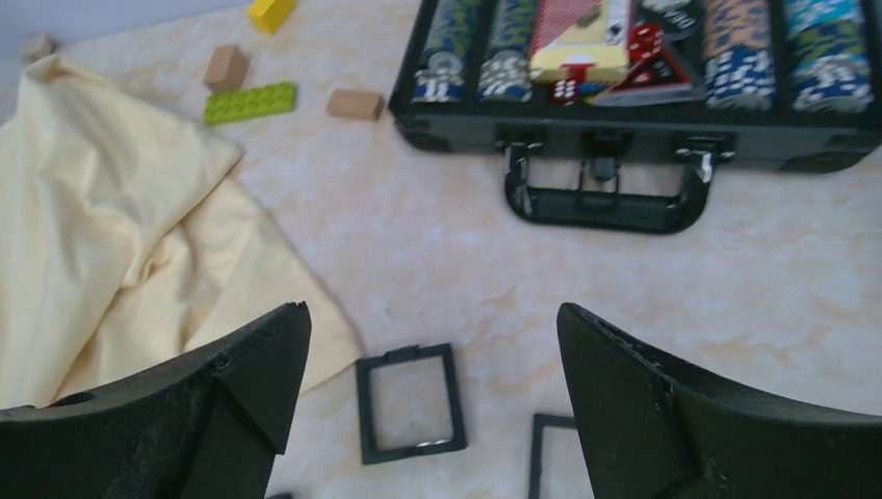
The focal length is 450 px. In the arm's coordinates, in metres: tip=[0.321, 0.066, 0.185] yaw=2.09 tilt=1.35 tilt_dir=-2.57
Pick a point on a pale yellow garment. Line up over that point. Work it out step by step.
Pale yellow garment: at (148, 260)
Spot straight below the gripper: (487, 398)
Offset right in the picture ≈ -0.285 m
Offset up in the picture ≈ 0.119 m
Picture right, in the arm's axes = (cos(yaw), sin(yaw)) = (cos(2.09), sin(2.09)) = (-0.496, 0.868)
Picture up, in the arm's axes = (-sin(yaw), cos(yaw)) = (-0.868, -0.496)
Move = offset right × picture right + offset up × picture up = -0.285 × (-0.496, 0.868) + 0.119 × (-0.868, -0.496) = (0.038, -0.306) m
New position = tip + move = (0.321, 0.066) + (0.038, -0.306) = (0.359, -0.240) m
Distance to move = √(0.038² + (-0.306)²) = 0.308 m
Lined up before the move (within 0.02 m)? 0.308 ≥ 0.02, so no
